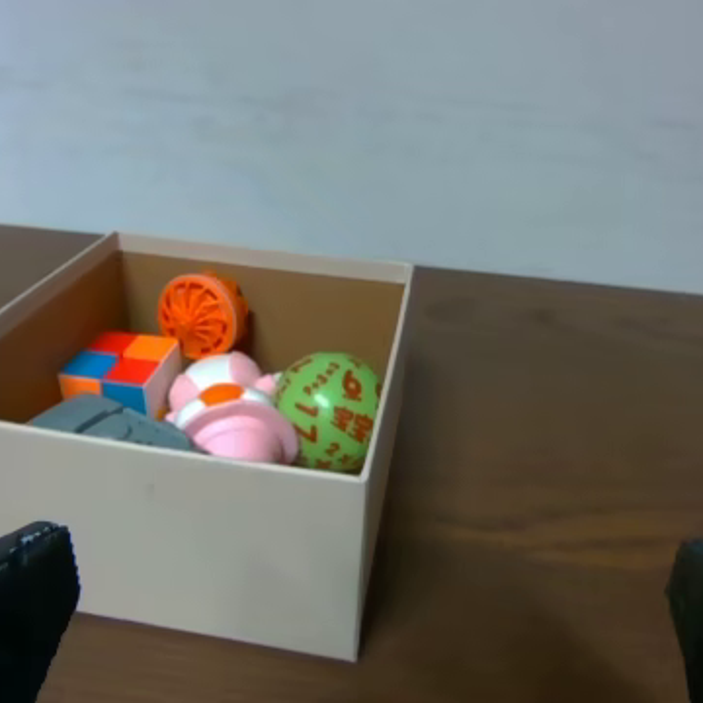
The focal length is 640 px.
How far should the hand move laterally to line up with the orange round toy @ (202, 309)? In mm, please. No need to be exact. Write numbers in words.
Left: ninety-six millimetres
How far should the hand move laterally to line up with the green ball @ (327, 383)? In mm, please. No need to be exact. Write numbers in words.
Left: twenty-two millimetres
